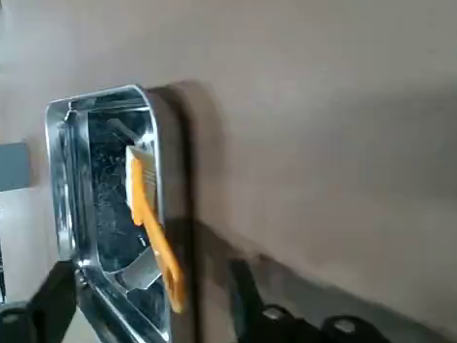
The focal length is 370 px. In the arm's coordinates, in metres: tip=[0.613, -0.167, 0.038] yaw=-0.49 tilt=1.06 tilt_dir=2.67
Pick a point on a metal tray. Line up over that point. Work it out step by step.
Metal tray: at (90, 127)
Where the gripper would land: (174, 264)
Gap right in the image ≈ -0.207 m
Gap up in the image ≈ 0.042 m
Image right, in the arm's axes = (cos(yaw), sin(yaw)) = (cos(-0.49), sin(-0.49)) = (0.882, -0.471)
Image up, in the arm's axes = (-sin(yaw), cos(yaw)) = (0.471, 0.882)
Move = gap right · image right + gap up · image up = -0.207 · (0.882, -0.471) + 0.042 · (0.471, 0.882) = (-0.163, 0.135) m
Goal = tip + move = (0.613, -0.167) + (-0.163, 0.135) = (0.450, -0.032) m
Length of the move = √((-0.163)² + 0.135²) = 0.212 m
Lined up to begin with (within 0.02 m)? 0.212 ≥ 0.02, so no
